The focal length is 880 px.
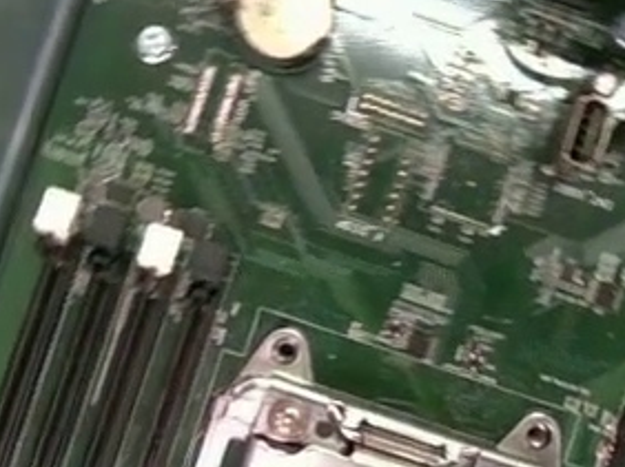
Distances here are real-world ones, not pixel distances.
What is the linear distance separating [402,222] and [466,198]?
15mm

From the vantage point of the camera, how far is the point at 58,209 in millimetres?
165

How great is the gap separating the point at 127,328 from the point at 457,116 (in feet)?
0.268

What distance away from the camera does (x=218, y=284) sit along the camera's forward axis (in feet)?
0.584

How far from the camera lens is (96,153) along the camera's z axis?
0.604 feet

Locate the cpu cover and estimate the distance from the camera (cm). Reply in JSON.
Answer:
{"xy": [362, 445], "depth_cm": 17.7}

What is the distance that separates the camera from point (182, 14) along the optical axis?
18.6 cm

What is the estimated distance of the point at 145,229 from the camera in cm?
18.2

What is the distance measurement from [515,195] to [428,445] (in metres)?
0.055

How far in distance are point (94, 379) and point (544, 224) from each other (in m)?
0.099

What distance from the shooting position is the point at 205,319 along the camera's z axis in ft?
0.589

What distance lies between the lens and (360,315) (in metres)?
0.184

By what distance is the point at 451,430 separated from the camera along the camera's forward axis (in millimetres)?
183

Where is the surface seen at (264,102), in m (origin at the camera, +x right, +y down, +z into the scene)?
(-0.010, -0.027, 0.186)

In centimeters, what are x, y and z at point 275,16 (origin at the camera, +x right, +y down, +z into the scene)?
(-0.7, -4.4, 18.1)
